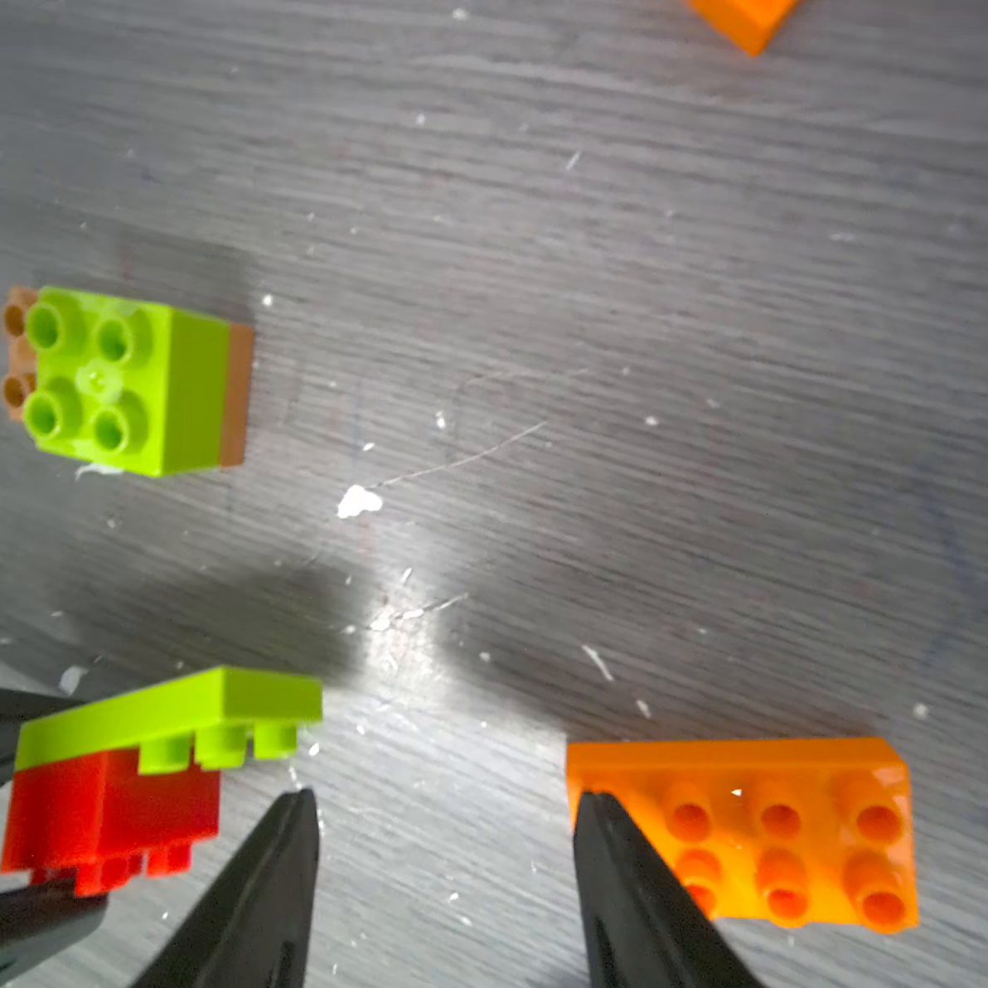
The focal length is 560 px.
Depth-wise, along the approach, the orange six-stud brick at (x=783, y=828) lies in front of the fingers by 0.7 cm.
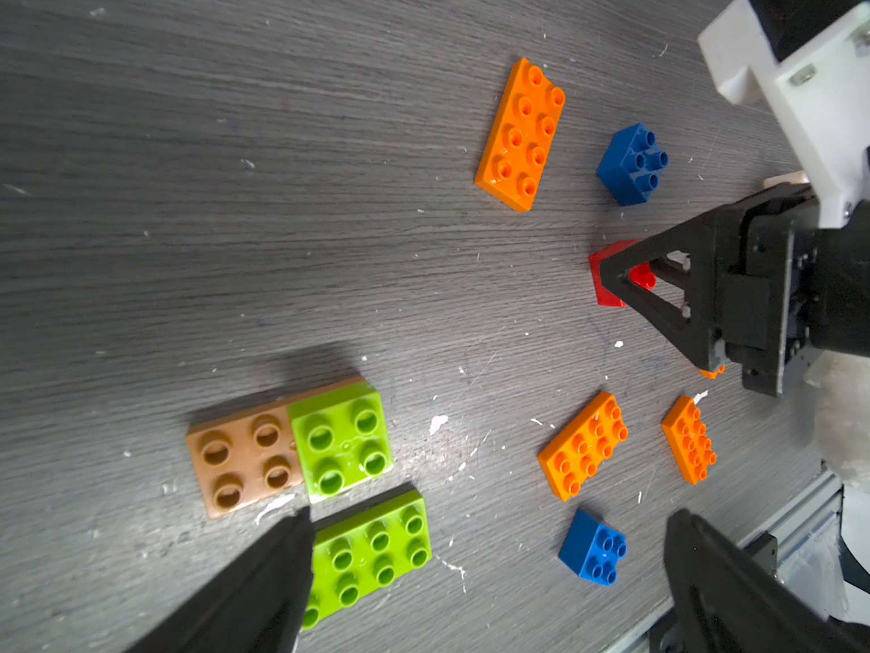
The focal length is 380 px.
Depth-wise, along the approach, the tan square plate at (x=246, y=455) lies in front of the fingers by 4.4 cm.
